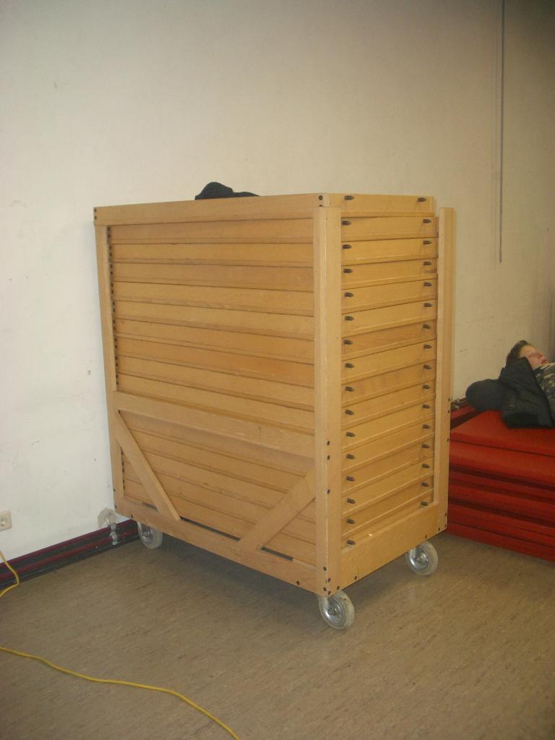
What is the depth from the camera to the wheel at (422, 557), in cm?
318.6
